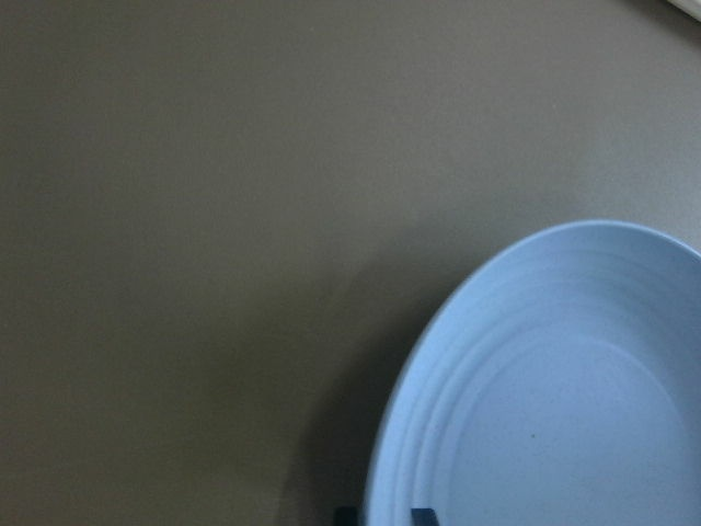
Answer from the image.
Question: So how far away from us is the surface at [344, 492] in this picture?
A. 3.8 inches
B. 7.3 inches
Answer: B. 7.3 inches

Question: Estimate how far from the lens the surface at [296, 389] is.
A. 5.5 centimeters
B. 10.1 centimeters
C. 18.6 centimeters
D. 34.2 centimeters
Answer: C. 18.6 centimeters

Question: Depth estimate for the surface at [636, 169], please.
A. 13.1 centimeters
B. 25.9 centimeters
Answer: B. 25.9 centimeters

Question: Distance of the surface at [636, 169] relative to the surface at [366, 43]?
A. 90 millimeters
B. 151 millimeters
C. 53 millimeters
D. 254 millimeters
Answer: B. 151 millimeters

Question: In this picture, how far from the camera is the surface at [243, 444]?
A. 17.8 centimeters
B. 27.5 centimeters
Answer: A. 17.8 centimeters

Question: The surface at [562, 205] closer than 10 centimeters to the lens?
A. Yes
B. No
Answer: B. No

